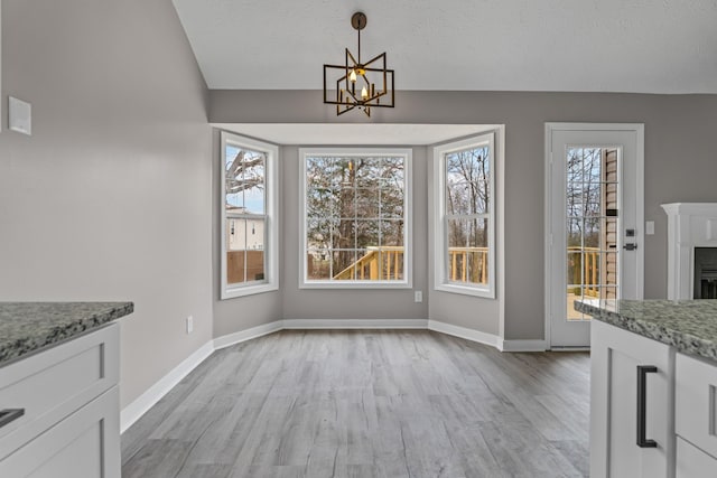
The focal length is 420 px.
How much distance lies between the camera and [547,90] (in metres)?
3.98

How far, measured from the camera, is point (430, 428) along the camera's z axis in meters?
2.39

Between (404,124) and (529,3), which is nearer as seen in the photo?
(529,3)

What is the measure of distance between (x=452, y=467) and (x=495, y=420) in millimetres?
621

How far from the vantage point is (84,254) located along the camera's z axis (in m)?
2.11

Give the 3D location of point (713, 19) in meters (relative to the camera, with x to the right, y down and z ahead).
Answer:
(2.75, -1.70, 3.27)

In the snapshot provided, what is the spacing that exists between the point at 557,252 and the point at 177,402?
345 cm

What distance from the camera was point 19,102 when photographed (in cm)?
166

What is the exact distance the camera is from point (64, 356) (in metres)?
0.95

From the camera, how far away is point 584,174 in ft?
13.2

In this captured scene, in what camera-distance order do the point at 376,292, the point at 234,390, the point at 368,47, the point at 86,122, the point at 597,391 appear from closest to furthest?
the point at 597,391 → the point at 86,122 → the point at 234,390 → the point at 368,47 → the point at 376,292

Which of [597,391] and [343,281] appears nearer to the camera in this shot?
[597,391]

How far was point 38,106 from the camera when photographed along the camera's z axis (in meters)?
1.78

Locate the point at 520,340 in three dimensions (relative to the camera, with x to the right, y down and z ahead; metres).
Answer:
(1.54, 0.97, 4.00)

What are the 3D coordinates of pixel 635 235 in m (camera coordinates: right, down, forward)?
(2.63, -0.03, 4.00)

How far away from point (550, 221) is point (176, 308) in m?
3.38

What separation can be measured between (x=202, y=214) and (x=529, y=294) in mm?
3117

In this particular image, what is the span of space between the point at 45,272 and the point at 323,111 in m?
2.81

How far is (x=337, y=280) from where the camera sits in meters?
4.90

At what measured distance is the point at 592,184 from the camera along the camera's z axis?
403 cm

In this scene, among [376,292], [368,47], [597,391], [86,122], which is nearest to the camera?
[597,391]

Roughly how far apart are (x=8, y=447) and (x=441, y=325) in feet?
13.9

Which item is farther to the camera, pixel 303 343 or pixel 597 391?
pixel 303 343
